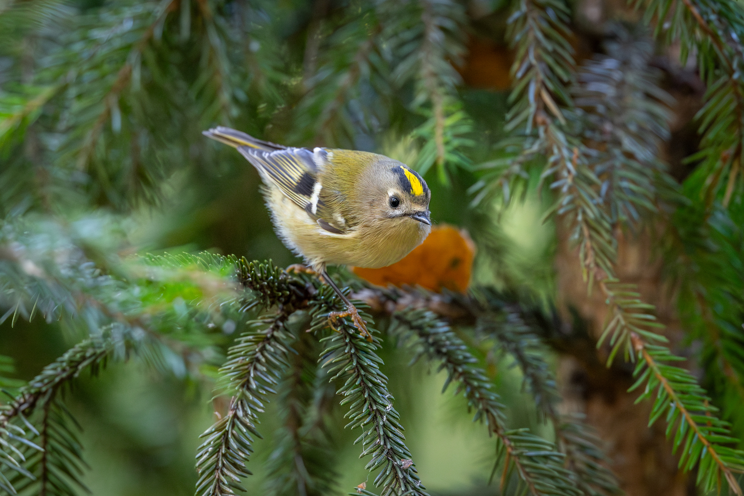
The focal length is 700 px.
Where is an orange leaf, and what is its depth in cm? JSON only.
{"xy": [430, 262], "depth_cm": 23.7}
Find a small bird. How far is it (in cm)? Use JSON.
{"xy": [337, 204], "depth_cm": 24.7}
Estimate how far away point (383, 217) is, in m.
0.233
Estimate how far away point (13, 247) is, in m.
0.162
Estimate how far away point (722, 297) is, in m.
0.221
